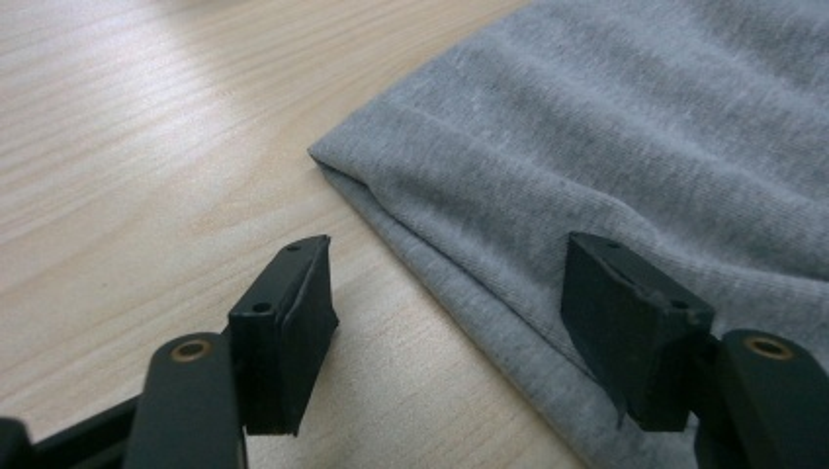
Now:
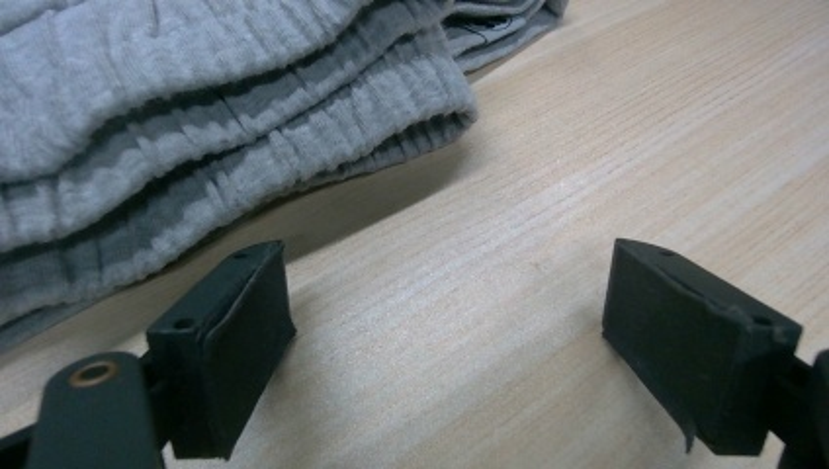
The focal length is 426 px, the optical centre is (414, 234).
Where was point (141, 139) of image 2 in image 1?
out of view
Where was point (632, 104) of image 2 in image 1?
hidden
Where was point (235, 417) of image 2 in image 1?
on the gripper
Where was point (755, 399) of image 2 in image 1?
on the gripper
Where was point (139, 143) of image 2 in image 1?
out of view
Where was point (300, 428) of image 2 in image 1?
moved
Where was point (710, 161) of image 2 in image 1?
hidden
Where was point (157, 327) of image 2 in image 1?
on the gripper
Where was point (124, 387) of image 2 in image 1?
on the gripper
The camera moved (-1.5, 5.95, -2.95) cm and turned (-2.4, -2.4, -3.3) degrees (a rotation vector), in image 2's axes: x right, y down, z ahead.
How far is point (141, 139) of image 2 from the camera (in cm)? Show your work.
Same point in image 1: out of view, so can't triangulate
Estimated depth ≈ 8.8 cm
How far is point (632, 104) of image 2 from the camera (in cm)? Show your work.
Same point in image 1: hidden, so can't triangulate
Estimated depth ≈ 14.1 cm
